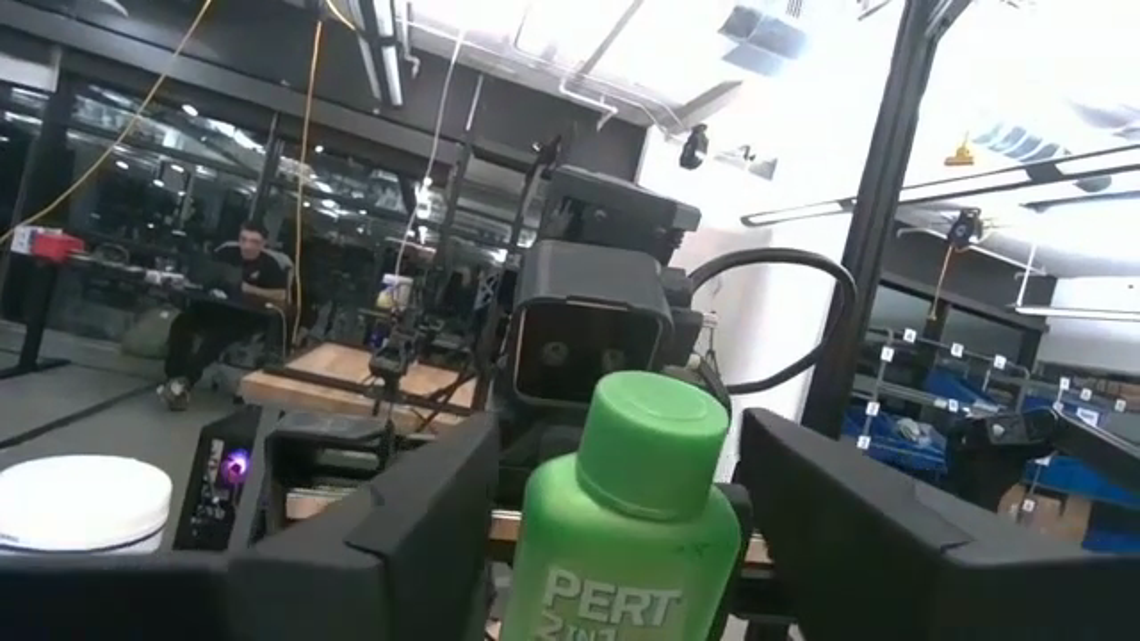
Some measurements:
Query: Discarding the one that sits lower in the picture, which of the green Pert bottle located at (627, 551) or the cap located at (654, 421) is kept?
Result: the cap
Query: Treating the picture as a map oriented with north at the top, which is further south: the green Pert bottle located at (627, 551) or the cap located at (654, 421)?
Result: the green Pert bottle
